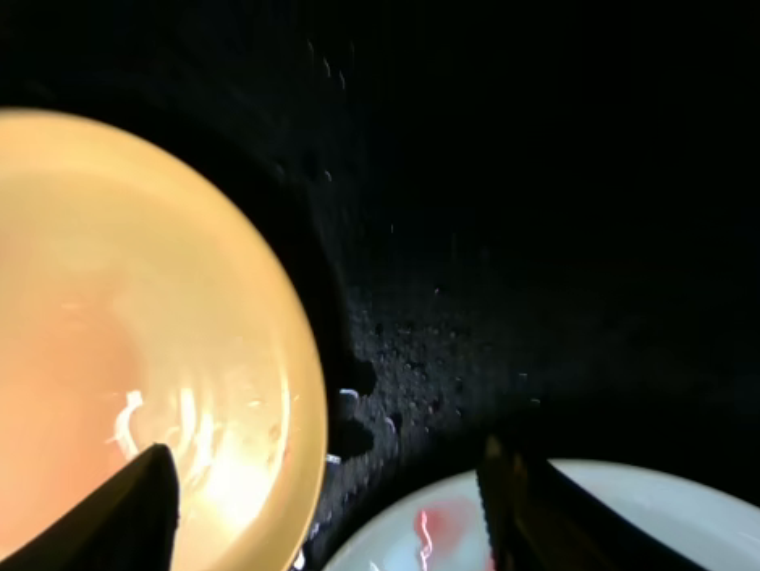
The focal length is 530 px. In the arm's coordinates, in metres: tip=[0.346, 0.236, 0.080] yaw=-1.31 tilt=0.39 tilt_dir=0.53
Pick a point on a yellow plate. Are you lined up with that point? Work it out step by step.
Yellow plate: at (55, 324)
Spot straight below the gripper: (344, 376)
Offset right in the image ≈ -0.105 m
Offset up in the image ≈ 0.017 m
Image right, in the arm's axes = (cos(yaw), sin(yaw)) = (cos(-1.31), sin(-1.31)) = (0.258, -0.966)
Image up, in the arm's axes = (-sin(yaw), cos(yaw)) = (0.966, 0.258)
Move = offset right × image right + offset up × image up = -0.105 × (0.258, -0.966) + 0.017 × (0.966, 0.258) = (-0.011, 0.106) m
New position = tip + move = (0.346, 0.236) + (-0.011, 0.106) = (0.335, 0.342) m
Distance to move = √((-0.011)² + 0.106²) = 0.107 m
Lined up (within 0.02 m)? 0.107 ≥ 0.02, so no
